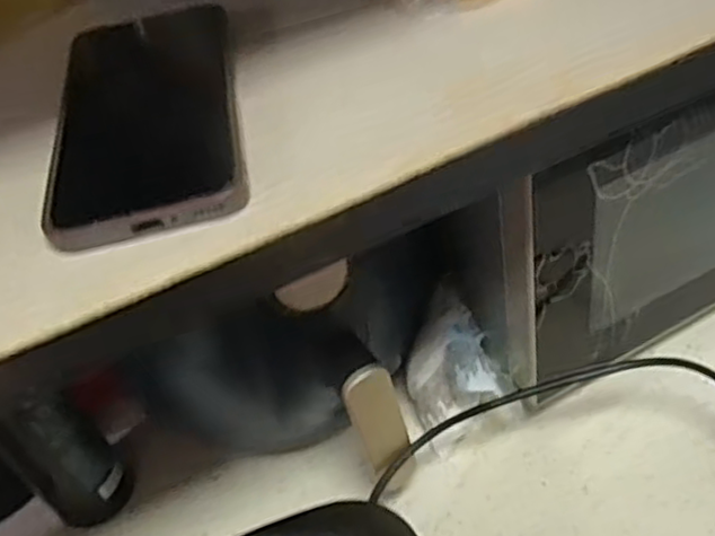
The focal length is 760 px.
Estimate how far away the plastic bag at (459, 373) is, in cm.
60.7
